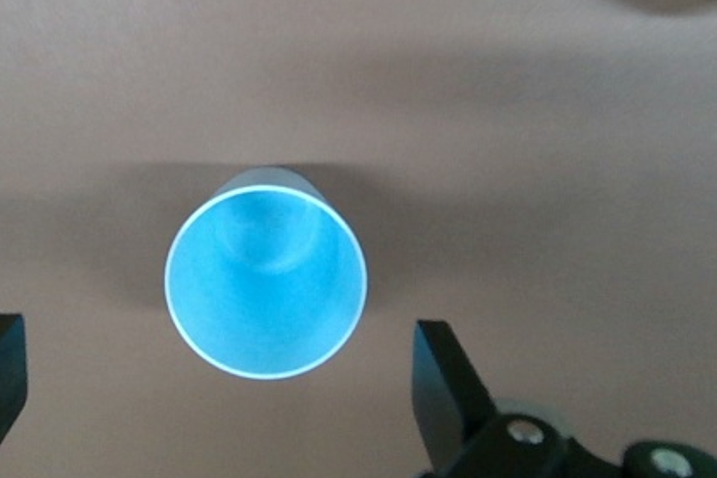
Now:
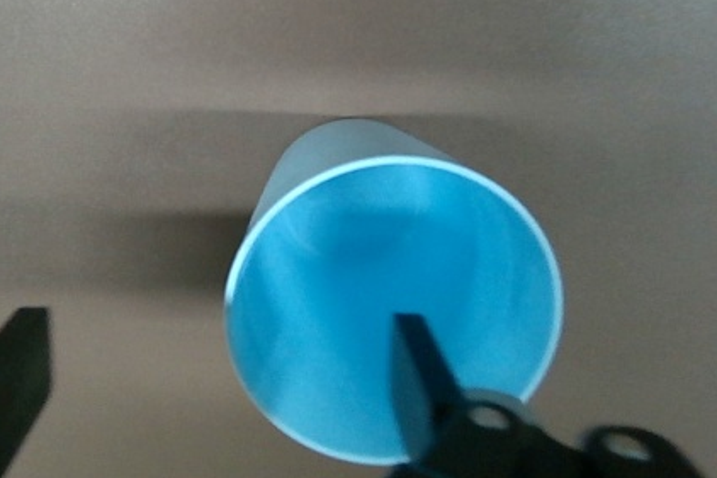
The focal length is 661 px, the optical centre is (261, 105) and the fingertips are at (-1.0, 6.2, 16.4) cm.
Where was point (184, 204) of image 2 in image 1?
[154, 228]
